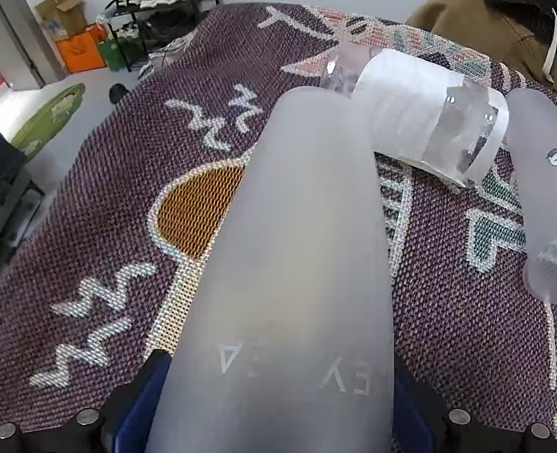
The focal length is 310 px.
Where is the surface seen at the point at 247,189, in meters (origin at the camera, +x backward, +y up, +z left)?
(-0.116, 0.014, 0.012)

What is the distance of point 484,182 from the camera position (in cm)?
18.2

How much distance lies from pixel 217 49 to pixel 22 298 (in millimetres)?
243

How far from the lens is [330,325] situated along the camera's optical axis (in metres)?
0.08

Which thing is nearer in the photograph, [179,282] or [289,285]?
[289,285]

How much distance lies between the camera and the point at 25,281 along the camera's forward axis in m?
0.13

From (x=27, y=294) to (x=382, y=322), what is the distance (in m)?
0.18

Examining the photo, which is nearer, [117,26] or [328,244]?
[328,244]

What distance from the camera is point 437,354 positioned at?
5.11 inches

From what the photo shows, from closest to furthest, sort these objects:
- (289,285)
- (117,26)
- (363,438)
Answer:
(363,438) → (289,285) → (117,26)

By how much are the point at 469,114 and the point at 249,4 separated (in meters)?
0.24

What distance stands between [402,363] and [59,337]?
170 millimetres

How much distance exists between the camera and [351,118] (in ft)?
0.47

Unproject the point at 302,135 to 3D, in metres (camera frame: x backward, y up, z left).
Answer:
(-0.127, 0.039, -0.010)

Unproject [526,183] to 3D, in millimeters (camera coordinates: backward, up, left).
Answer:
(-156, 35, -162)

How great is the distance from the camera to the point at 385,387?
0.247 ft

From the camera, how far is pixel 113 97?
1.44 meters

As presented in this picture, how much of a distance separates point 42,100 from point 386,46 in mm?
2540

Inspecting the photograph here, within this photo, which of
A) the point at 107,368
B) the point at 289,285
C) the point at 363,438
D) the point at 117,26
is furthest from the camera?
the point at 117,26

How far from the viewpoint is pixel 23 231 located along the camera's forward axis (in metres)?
1.09

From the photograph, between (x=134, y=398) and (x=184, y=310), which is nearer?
(x=134, y=398)

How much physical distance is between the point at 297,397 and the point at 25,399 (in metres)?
0.17

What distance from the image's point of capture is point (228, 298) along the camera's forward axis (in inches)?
3.37
